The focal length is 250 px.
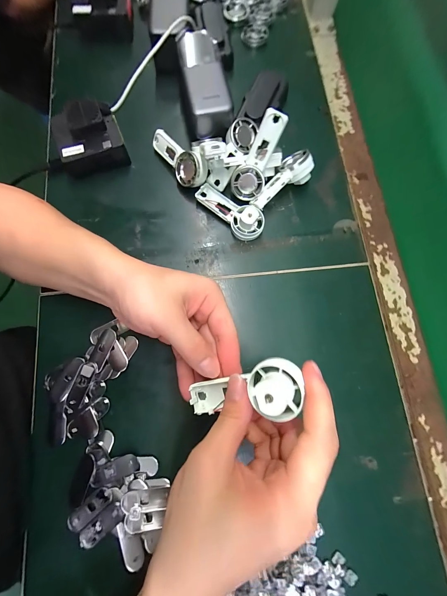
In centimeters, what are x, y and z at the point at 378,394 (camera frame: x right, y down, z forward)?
(17.1, 10.6, 28.0)

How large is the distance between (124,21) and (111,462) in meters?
0.590

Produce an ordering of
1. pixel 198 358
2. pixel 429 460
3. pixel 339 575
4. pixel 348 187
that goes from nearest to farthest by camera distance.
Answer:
1. pixel 198 358
2. pixel 339 575
3. pixel 429 460
4. pixel 348 187

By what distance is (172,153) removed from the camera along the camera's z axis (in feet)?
1.030

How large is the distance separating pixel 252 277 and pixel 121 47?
1.407 feet

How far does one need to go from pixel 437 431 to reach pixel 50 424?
41.4 cm

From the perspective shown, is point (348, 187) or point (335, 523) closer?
point (335, 523)

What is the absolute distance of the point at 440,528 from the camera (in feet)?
0.826

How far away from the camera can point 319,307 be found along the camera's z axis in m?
0.302

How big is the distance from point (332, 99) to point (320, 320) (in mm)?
334

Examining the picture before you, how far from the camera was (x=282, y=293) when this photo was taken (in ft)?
0.997

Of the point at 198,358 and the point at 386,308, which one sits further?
the point at 386,308

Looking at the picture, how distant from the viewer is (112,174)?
0.327 meters

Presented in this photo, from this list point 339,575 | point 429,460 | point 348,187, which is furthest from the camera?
point 348,187

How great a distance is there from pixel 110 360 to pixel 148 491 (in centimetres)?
13.5

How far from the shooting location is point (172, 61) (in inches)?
13.77

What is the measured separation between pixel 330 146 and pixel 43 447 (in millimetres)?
512

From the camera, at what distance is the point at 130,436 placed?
10.22 inches

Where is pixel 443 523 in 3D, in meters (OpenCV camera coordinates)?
(0.216, 0.221, 0.252)

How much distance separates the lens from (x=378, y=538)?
0.815 feet

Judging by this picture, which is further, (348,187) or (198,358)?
(348,187)

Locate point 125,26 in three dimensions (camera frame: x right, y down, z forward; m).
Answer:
(-0.148, -0.409, 0.361)

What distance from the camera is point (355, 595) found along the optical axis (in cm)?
23.7
